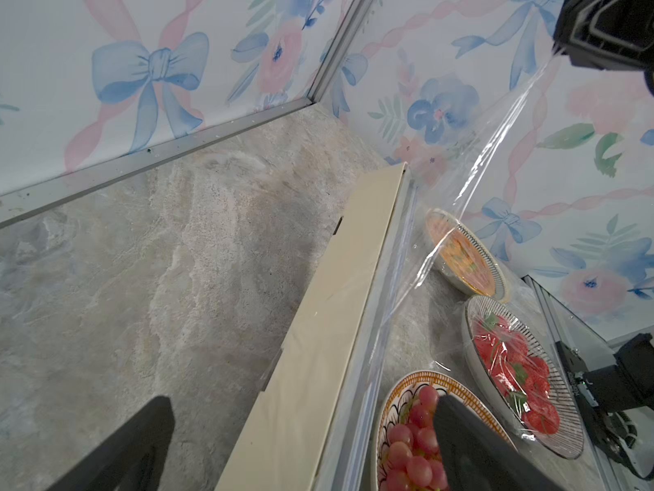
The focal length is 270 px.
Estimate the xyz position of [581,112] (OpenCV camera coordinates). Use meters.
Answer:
(0.514, -0.253, 0.608)

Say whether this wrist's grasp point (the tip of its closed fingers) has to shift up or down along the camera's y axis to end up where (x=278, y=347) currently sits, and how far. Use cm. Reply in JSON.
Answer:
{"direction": "down", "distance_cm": 3.5}

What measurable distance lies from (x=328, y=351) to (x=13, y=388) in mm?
182

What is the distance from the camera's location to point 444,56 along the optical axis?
24.66 inches

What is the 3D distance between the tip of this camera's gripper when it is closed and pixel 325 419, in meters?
0.069

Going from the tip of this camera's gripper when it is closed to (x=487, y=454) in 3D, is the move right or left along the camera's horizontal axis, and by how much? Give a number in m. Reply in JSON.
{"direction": "right", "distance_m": 0.047}

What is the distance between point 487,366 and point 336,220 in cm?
26.3

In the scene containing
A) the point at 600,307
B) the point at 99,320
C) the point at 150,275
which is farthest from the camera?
the point at 600,307

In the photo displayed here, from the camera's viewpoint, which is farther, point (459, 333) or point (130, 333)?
point (459, 333)

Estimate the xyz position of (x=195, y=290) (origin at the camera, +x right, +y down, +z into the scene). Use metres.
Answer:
(-0.116, 0.038, 0.232)

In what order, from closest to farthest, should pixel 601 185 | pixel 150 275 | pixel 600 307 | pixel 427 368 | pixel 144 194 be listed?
pixel 150 275 → pixel 144 194 → pixel 427 368 → pixel 601 185 → pixel 600 307

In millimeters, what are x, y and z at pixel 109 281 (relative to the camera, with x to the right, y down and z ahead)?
(-167, 26, 197)

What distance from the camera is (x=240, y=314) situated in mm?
244

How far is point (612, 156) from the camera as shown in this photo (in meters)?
0.626

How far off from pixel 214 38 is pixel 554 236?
83.2cm

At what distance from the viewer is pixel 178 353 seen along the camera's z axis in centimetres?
19.7

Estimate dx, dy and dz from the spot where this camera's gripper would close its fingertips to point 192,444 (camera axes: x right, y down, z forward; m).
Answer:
(-0.081, 0.070, 0.077)

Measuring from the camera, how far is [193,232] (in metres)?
0.265

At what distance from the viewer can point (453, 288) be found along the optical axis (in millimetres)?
505

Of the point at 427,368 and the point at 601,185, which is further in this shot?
the point at 601,185

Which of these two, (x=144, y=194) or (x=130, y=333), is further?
(x=144, y=194)

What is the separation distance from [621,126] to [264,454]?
32.82 inches

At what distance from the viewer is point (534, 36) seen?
57.5cm

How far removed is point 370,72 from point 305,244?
0.526 metres

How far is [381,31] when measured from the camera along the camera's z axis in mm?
636

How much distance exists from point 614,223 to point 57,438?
978 mm

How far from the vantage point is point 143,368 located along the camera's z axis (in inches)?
7.04
